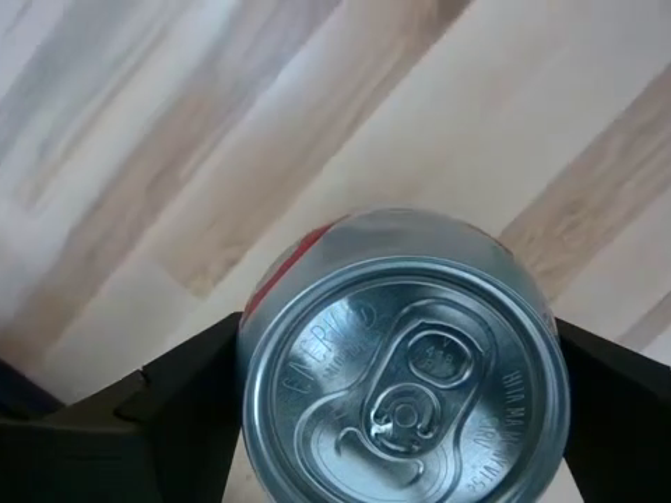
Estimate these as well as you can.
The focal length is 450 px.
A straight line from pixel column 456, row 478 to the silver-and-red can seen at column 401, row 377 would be 2.4 cm long.
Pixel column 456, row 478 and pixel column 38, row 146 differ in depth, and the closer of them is pixel column 456, row 478.
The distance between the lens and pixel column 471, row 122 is 22.0 cm.
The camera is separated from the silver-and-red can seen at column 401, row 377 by 8.9 cm.
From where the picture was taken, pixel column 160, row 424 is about 6.2 cm away.
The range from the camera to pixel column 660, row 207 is 23.5 cm.
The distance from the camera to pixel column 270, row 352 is 8.8 cm.
